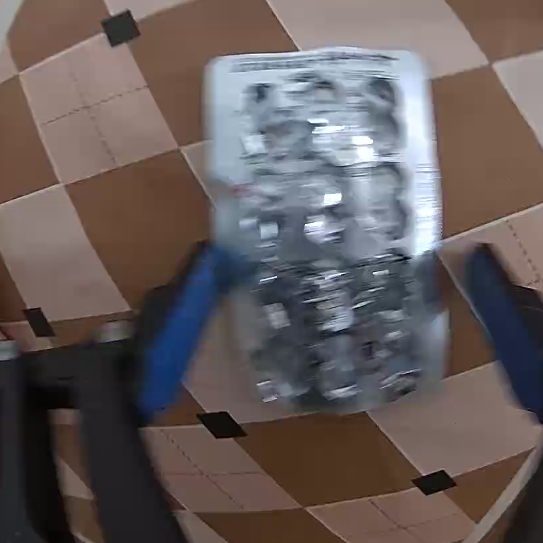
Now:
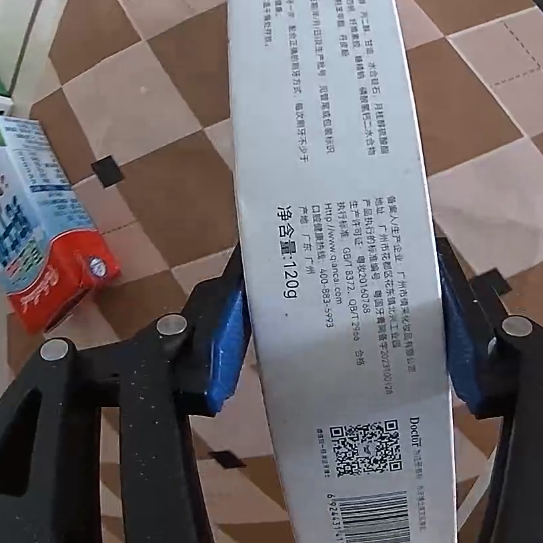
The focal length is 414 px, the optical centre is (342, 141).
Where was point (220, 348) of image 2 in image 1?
on the gripper
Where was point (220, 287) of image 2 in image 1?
on the gripper
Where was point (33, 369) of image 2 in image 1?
on the gripper
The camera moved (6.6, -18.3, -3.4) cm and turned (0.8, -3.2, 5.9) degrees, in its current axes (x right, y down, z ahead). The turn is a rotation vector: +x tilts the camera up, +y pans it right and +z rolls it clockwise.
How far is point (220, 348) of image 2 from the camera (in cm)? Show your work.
Same point in image 1: it moves with the camera, so can't triangulate
Depth by eye: about 7.4 cm
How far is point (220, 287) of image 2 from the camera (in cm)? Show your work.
Same point in image 1: it moves with the camera, so can't triangulate
Depth by eye: about 9.4 cm
